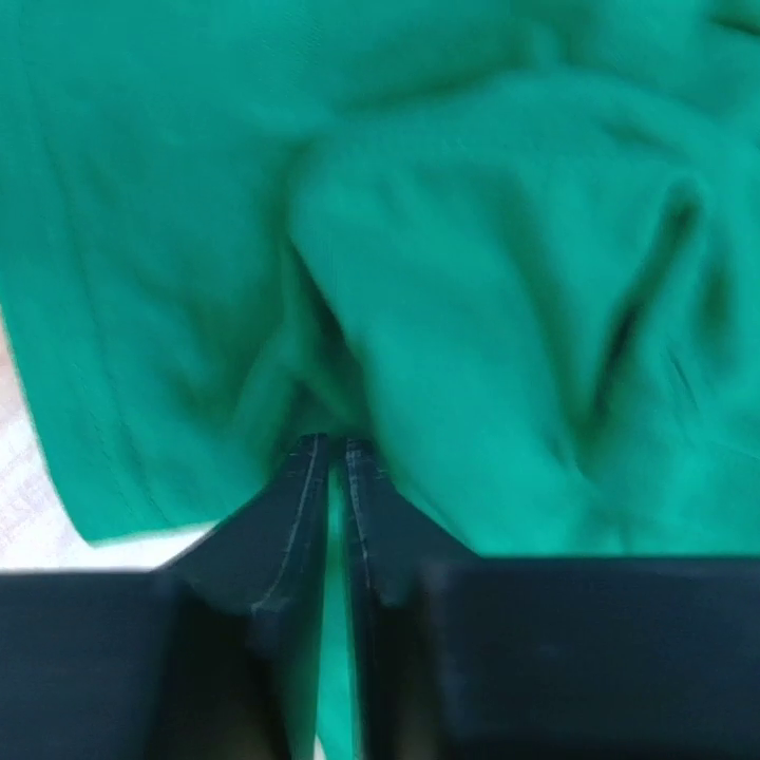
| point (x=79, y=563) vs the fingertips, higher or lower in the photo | lower |
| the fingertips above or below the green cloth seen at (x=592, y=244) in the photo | below |
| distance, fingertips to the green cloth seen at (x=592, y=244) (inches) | 2.8 |
